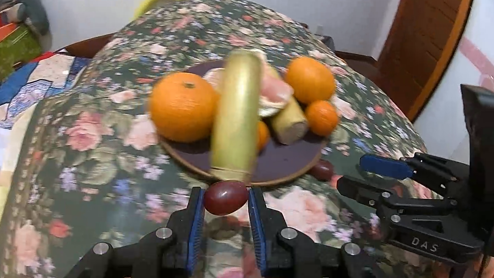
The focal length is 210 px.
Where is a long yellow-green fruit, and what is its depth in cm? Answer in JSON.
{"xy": [237, 110], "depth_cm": 15.6}
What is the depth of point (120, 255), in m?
0.067
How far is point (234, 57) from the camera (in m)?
0.171
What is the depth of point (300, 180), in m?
0.187
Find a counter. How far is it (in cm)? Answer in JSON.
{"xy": [89, 138], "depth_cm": 18.5}
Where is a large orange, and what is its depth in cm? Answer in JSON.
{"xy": [183, 106], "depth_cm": 16.4}
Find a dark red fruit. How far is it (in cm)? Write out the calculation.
Position in the image: (226, 197)
Edges: (226, 181), (226, 215)
Span in pixels = 215 - 181 = 34 px
Physical span: about 2.0 cm
Distance = focal length * physical span / span in pixels = 210 * 2.0 / 34 = 12.4 cm
